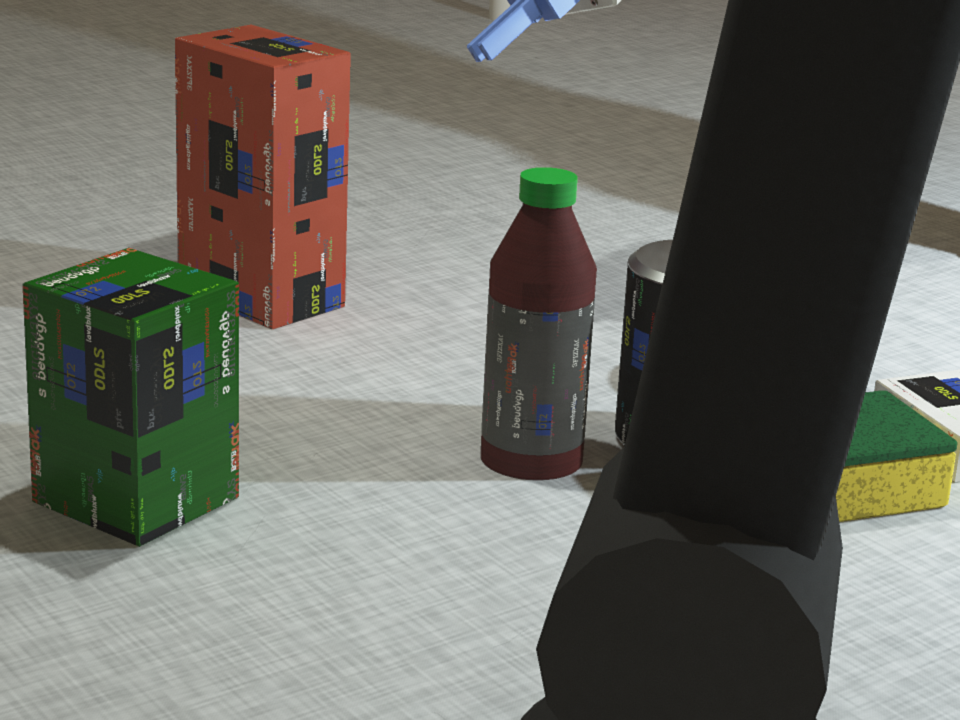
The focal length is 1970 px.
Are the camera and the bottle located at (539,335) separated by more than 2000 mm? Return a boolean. False
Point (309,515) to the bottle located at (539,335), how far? Around 152 mm.
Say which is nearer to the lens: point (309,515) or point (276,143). Point (309,515).
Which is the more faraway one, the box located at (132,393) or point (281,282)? Point (281,282).
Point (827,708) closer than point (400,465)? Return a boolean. True
